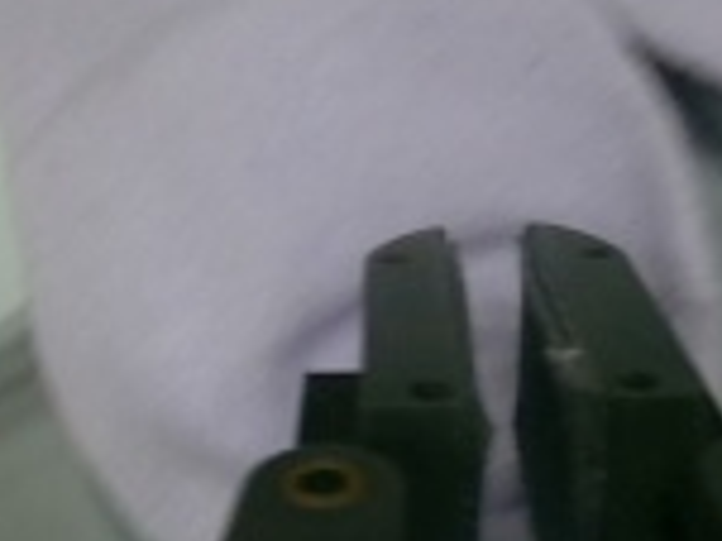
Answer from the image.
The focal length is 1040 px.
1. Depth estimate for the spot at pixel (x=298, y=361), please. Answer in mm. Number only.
104
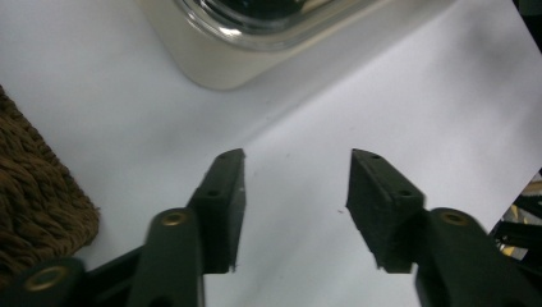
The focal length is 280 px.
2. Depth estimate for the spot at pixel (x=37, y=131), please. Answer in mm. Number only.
132
